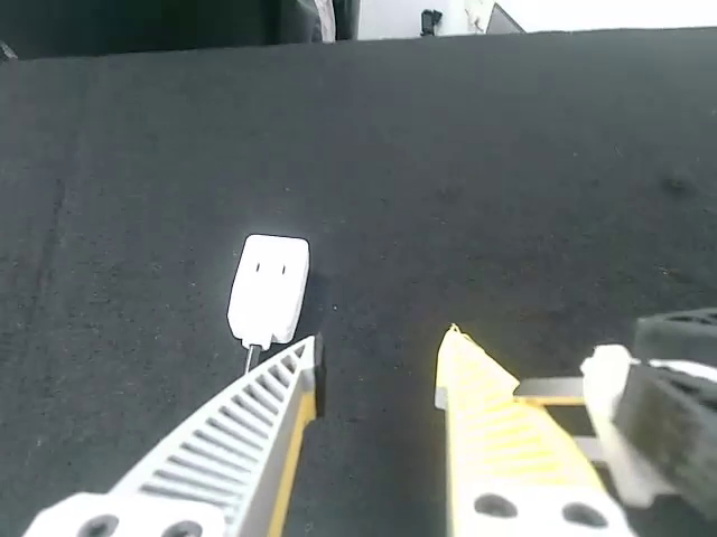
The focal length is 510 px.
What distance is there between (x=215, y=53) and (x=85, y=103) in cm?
11.6

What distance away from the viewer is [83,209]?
0.299 metres

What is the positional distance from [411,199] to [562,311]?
0.367 ft

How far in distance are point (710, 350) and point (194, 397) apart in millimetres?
191

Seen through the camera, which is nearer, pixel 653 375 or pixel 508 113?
pixel 653 375

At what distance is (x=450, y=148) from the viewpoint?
1.171ft

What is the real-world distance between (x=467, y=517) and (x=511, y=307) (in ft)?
0.688

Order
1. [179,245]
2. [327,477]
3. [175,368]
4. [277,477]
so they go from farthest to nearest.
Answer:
[179,245], [175,368], [327,477], [277,477]

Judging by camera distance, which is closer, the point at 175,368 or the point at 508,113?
the point at 175,368

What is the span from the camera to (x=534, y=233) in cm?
30.9

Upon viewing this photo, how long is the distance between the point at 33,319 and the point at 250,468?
21.0cm

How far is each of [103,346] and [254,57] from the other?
0.288m

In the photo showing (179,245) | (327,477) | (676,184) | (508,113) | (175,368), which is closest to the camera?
(327,477)

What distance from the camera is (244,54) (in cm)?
43.4

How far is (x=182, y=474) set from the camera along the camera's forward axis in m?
0.083

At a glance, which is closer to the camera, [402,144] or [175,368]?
[175,368]

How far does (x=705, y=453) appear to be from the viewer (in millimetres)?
78

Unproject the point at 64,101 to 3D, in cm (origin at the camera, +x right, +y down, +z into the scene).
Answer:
(-20.7, -11.8, 37.5)

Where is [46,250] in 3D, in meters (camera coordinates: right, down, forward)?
(-0.162, -0.007, 0.277)

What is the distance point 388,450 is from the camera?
0.702ft

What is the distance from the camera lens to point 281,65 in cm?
42.4

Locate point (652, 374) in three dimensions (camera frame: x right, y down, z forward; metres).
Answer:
(0.057, 0.021, 0.095)

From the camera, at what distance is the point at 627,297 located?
0.279 metres
